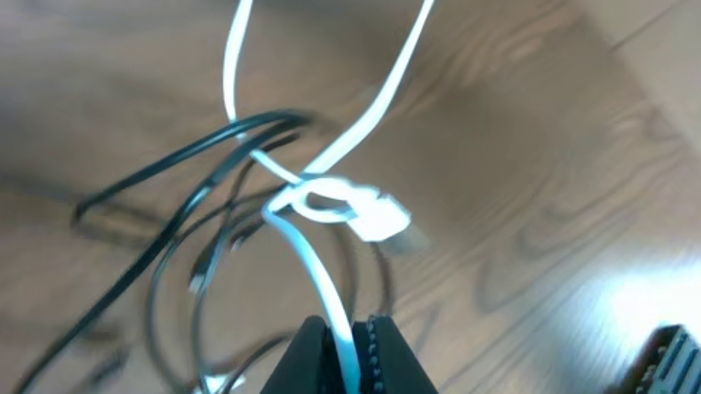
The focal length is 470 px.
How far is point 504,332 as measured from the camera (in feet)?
1.586

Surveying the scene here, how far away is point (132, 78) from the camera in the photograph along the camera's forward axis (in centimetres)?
41.8

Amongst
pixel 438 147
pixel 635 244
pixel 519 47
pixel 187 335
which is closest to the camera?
pixel 187 335

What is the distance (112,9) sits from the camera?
0.436 meters

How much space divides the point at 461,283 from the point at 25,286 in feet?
1.229

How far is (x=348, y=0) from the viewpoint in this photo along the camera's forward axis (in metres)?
0.575

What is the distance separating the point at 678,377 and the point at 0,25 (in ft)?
2.488

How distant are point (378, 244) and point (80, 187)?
0.262 m

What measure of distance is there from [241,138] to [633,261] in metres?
0.519

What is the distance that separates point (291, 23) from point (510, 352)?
1.377 ft

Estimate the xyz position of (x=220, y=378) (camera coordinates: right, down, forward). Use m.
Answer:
(-0.097, 0.136, 0.358)

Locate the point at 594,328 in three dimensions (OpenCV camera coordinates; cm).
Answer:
(27.7, 14.8, 53.8)

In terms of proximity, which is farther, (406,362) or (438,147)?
(438,147)

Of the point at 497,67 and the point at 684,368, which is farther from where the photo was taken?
the point at 497,67

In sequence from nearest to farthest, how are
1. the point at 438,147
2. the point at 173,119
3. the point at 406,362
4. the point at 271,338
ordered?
1. the point at 406,362
2. the point at 271,338
3. the point at 173,119
4. the point at 438,147

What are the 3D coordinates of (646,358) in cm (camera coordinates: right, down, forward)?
(34.6, 18.9, 55.5)

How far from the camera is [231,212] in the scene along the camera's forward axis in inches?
16.15

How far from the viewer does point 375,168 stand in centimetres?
49.3

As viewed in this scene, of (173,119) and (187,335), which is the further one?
(173,119)

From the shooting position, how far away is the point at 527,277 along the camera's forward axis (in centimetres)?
52.5

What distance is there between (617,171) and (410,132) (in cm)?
34.8

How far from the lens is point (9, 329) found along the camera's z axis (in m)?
0.315

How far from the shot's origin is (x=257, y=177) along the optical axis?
433 millimetres
